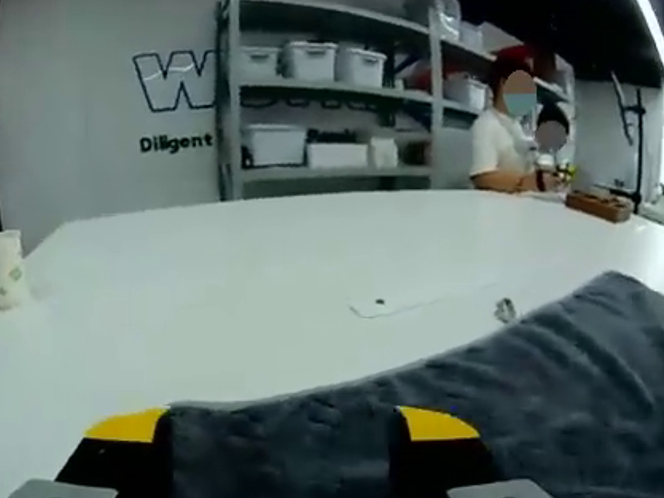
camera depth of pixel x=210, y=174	7.6 ft
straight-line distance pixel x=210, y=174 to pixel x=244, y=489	8.0 ft
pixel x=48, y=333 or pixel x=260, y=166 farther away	pixel x=260, y=166
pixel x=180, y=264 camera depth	1.4 ft
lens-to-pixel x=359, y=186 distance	9.0 ft
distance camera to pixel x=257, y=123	7.9 ft
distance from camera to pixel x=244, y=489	0.4 ft
